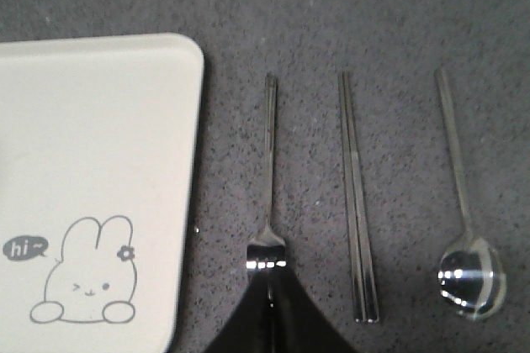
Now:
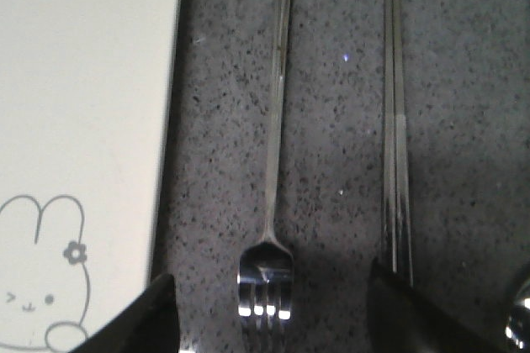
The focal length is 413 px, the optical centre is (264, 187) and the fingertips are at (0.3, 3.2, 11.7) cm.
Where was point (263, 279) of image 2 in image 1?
[264, 260]
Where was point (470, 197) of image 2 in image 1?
[407, 201]
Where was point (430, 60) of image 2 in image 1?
[372, 120]
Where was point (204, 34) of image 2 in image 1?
[217, 110]
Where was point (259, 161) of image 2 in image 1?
[258, 186]
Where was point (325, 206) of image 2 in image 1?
[306, 213]
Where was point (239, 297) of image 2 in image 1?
[247, 276]
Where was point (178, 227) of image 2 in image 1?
[201, 232]
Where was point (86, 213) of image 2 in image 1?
[134, 226]
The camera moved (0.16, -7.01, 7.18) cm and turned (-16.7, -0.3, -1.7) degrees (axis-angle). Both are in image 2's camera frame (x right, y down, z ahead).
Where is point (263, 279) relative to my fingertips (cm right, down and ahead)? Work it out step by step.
Same point in image 1: (264, 260)
Lens distortion: small
With the camera's turn undone = (264, 260) rotated by (16.7, 0.3, 1.7) degrees = (266, 139)
Parallax in y = 139 - 279 = -140 px
Pixels from centre = 139 - 187 = -48 px
Depth = (focal length * move down - pixels from centre * move ahead) / parallax = (413 * (-7.01) - (-48) * 7.18) / (-140) = (-2895.13 - (-344.64)) / (-140) = -2550.49 / (-140) = 18.2 cm
Right of the camera = (x - centre x) * depth / focal length = (263 - 264) * 18.2 / 413 = 0.0 cm
Down from the camera = (y - centre y) * depth / focal length = (279 - 187) * 18.2 / 413 = 4.1 cm
Offset = (right, down, depth) - fingertips = (0.0, 4.1, 18.2) - (0.3, 3.2, 11.7) = (-0.3, 0.9, 6.5) cm
Would the fingertips close on that exact spot? no
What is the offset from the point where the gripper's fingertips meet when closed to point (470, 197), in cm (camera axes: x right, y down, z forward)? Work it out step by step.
Same point in image 1: (407, 201)
Lens distortion: small
With the camera's turn undone = (407, 201) rotated by (16.7, 0.3, 1.7) degrees = (415, 83)
Parallax in y = 83 - 197 = -114 px
Pixels from centre = 83 - 187 = -104 px
Depth = (focal length * move down - pixels from centre * move ahead) / parallax = (413 * (-7.01) - (-104) * 7.18) / (-114) = (-2895.13 - (-746.72)) / (-114) = -2148.41 / (-114) = 18.8 cm
Right of the camera = (x - centre x) * depth / focal length = (470 - 264) * 18.8 / 413 = 9.4 cm
Down from the camera = (y - centre y) * depth / focal length = (197 - 187) * 18.8 / 413 = 0.5 cm
Offset = (right, down, depth) - fingertips = (9.4, 0.5, 18.8) - (0.3, 3.2, 11.7) = (9.1, -2.7, 7.1) cm
Would the fingertips close on that exact spot? no
